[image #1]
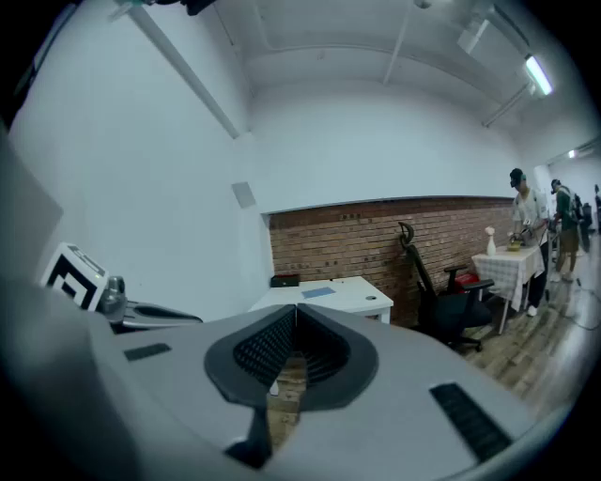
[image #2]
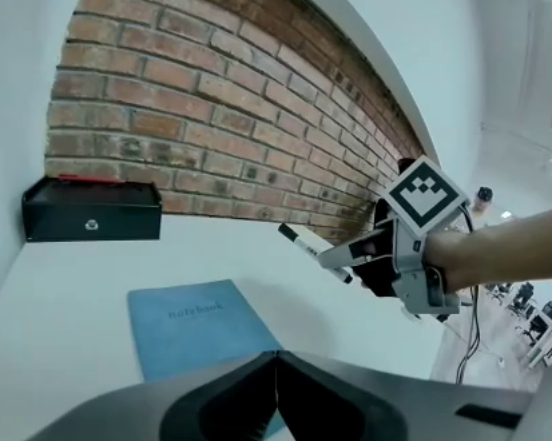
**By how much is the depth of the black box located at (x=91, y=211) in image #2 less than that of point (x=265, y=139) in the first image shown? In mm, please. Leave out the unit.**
967

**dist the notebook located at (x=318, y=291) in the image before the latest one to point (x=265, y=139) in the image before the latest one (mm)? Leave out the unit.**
1466

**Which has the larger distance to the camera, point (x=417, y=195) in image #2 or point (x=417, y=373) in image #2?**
point (x=417, y=373) in image #2

